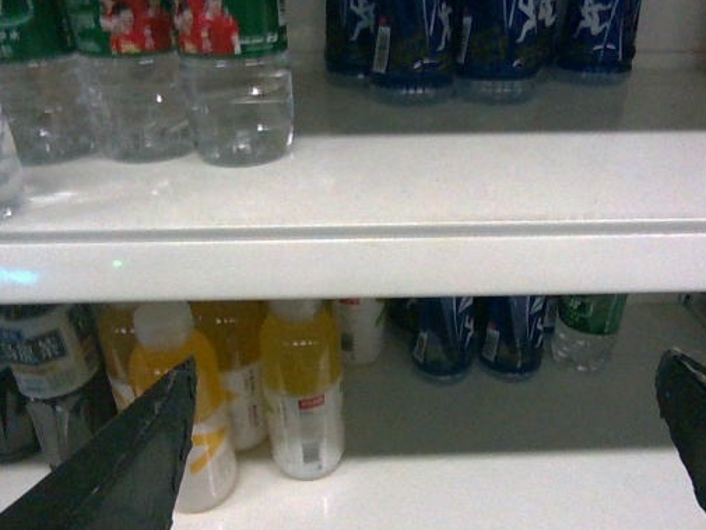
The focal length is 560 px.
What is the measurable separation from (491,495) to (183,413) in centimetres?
44.8

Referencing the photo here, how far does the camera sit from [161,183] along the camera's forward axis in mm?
312

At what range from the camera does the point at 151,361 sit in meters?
0.391

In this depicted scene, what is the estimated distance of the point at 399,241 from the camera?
0.261 meters

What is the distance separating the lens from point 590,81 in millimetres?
491

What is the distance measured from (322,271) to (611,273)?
0.452 feet

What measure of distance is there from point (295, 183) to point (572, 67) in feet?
1.060

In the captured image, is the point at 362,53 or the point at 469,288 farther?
the point at 362,53

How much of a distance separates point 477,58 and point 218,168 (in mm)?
232

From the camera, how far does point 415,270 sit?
26.4cm

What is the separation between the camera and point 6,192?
10.75 inches

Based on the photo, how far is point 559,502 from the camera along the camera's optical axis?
47.5 cm

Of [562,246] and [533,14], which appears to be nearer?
[562,246]

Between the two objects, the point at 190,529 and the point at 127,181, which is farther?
the point at 190,529

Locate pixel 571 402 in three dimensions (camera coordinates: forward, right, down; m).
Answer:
(0.576, 0.226, 0.142)

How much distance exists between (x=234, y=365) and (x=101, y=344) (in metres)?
0.101

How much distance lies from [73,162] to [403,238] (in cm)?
21.5

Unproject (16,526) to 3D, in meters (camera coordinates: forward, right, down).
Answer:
(0.065, -0.038, 0.030)

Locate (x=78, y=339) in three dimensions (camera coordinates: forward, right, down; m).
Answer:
(0.437, -0.211, 0.057)

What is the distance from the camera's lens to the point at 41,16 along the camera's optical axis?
302 millimetres

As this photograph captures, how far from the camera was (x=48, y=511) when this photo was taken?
0.219ft
